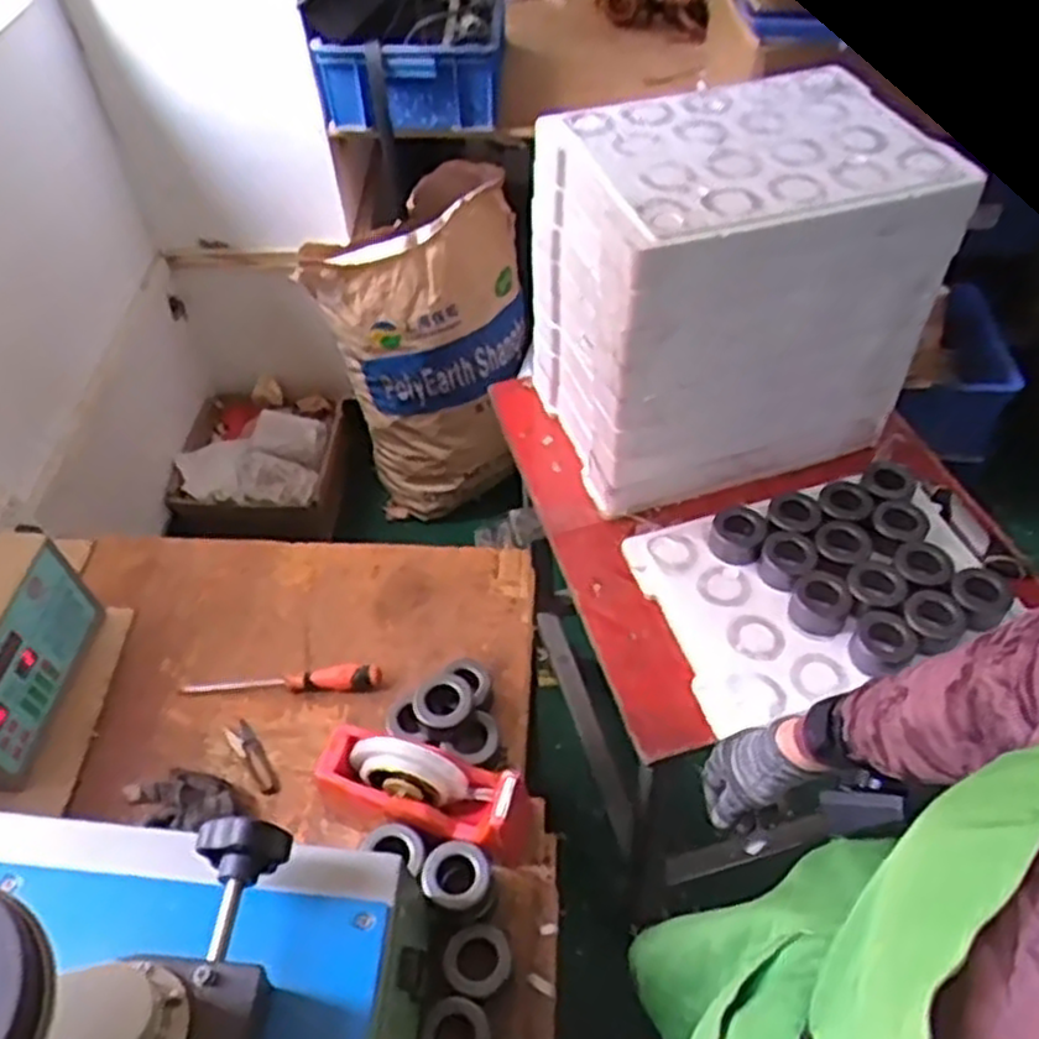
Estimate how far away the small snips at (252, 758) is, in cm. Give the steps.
Endpoints: (235, 728), (278, 793)
Physical span ≈ 8.4 cm
Span in pixels = sqrt((278 - 235)^2 + (793 - 728)^2) = 78 px
Focal length ≈ 890 px
Distance from the camera = focal length * physical span / span in pixels = 890 * 8.4 / 78 = 95.8 cm
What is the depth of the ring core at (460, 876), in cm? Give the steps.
Endpoints: (420, 876), (492, 876)
Physical span ≈ 6.5 cm
Span in pixels = 492 - 420 = 72 px
Distance from the camera = focal length * physical span / span in pixels = 890 * 6.5 / 72 = 80.3 cm
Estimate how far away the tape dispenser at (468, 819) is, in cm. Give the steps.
Endpoints: (315, 766), (532, 824)
Physical span ≈ 21.7 cm
Span in pixels = sqrt((532 - 315)^2 + (824 - 766)^2) = 225 px
Distance from the camera = focal length * physical span / span in pixels = 890 * 21.7 / 225 = 85.8 cm
